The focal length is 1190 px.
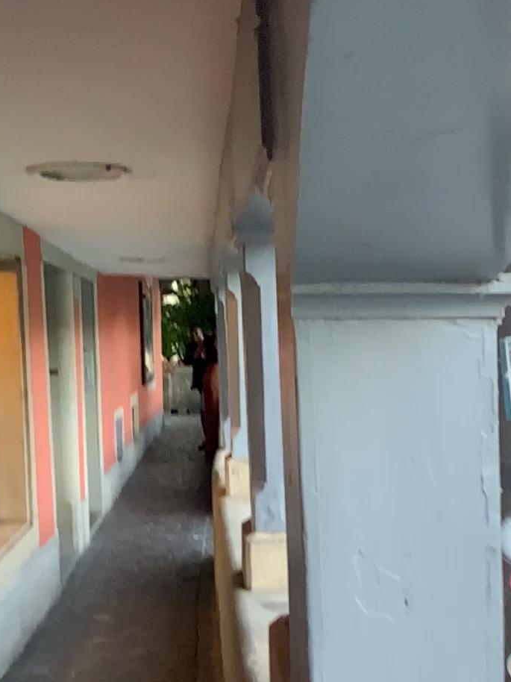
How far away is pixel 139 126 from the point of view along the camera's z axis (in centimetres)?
368

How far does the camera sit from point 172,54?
2.76 metres

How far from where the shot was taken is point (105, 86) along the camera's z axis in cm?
314

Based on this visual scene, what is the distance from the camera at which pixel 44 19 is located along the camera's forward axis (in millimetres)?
2422

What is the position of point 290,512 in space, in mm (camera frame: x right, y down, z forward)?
(51, 251, 1720)

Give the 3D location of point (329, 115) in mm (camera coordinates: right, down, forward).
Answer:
(61, -183, 985)

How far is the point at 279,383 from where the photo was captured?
1714mm

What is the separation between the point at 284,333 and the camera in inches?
67.1

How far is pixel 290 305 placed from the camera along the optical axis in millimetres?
1691

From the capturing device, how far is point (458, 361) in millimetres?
1713

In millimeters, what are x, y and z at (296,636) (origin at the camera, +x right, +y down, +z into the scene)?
(61, 443, 1755)

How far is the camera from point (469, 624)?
68.0 inches
